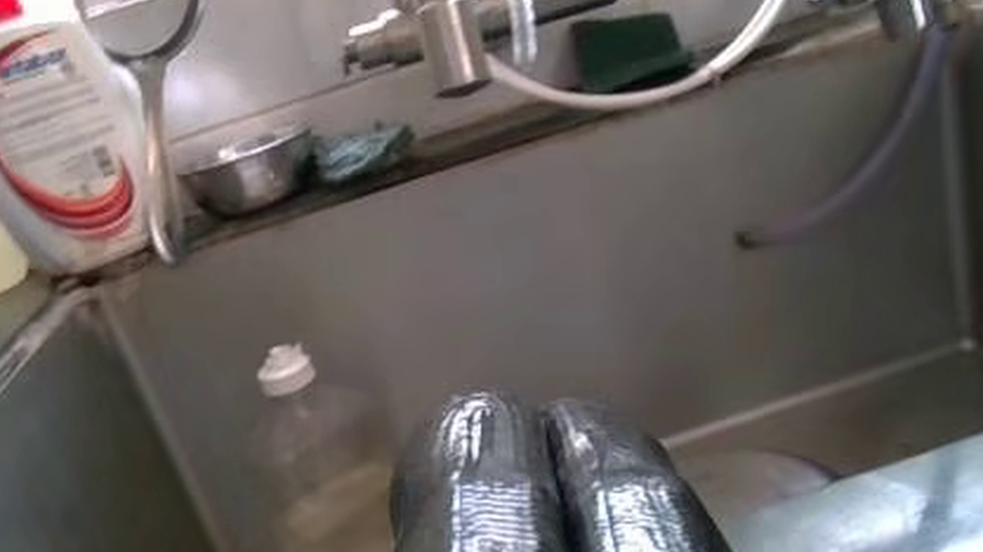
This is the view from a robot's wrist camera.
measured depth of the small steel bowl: 0.54m
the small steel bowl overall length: 0.07m
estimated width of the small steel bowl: 0.04m
